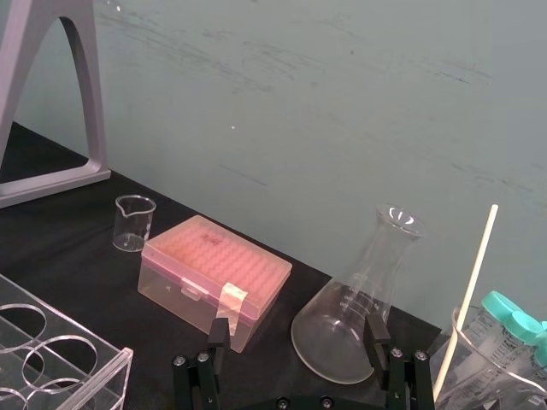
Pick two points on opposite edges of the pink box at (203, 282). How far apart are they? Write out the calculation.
True span ≈ 9.4 cm
Edges: (182, 318), (233, 233)
Span in the image = √((233 − 182)² + (318 − 233)²) = 99 px
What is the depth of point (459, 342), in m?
0.27
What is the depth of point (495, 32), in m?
0.50
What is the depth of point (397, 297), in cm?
69.1
